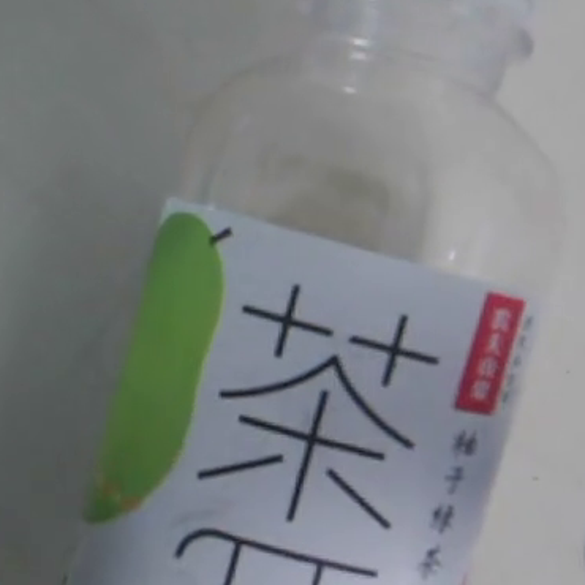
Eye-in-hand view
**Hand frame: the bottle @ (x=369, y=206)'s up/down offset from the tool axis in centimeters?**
up: 4.3

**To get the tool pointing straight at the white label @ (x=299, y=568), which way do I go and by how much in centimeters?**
right: 0.3 / down: 0.2

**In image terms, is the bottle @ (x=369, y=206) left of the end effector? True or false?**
False.

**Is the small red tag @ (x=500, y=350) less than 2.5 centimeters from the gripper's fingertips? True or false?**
False.

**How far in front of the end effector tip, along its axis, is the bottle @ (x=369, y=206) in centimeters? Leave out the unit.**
0.8

